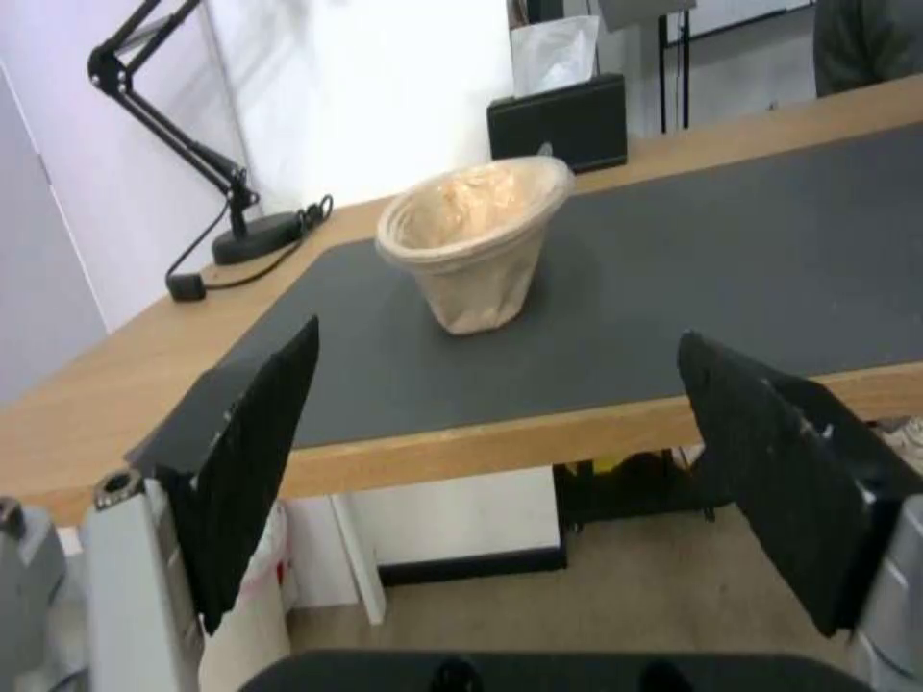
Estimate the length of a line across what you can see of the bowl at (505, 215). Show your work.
True size ≈ 14.3 cm
Opposite edges: (420, 287), (565, 166)
Size in the image = √((565 − 420)² + (287 − 166)²) = 189 px
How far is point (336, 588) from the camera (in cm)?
123.8
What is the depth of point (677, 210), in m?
0.474
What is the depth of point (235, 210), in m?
0.751
